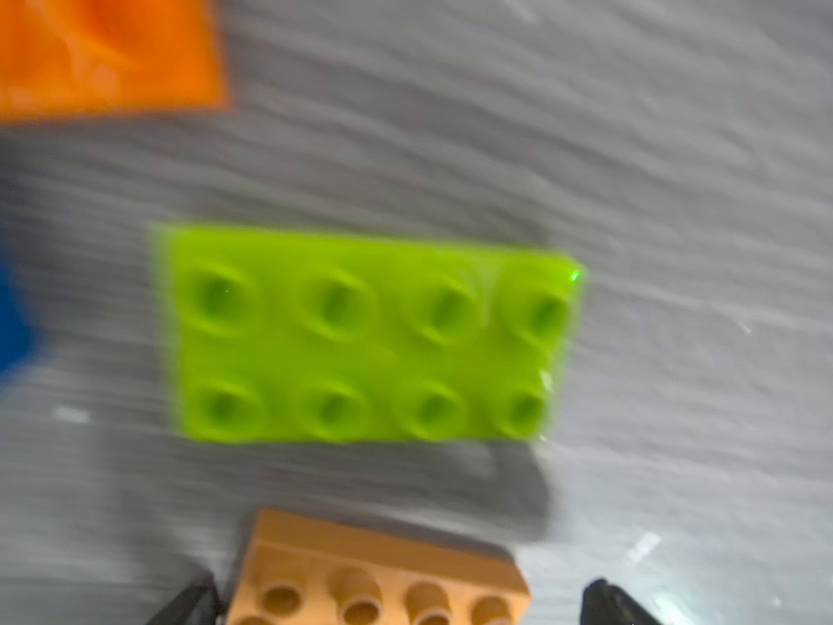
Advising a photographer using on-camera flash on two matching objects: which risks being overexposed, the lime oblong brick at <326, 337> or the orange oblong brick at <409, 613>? The lime oblong brick.
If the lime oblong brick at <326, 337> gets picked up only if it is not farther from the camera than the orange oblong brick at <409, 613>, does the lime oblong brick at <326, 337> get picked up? Yes.
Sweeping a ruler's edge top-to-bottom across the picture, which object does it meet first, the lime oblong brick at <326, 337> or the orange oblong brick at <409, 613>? The lime oblong brick.
